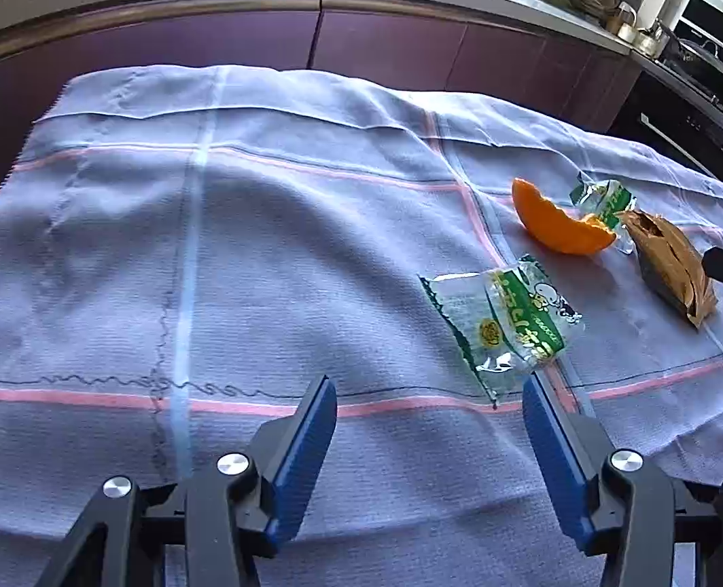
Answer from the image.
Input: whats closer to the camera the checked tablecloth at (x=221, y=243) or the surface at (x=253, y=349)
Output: The surface at (x=253, y=349), by the look of it.
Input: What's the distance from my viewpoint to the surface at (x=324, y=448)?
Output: About 11.0 cm from the camera.
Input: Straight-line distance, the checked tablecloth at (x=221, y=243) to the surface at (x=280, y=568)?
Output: Estimated: 13.6 cm.
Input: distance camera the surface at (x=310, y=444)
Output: Close to 9.8 cm.
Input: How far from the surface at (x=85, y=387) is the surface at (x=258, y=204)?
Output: Close to 11.8 cm.
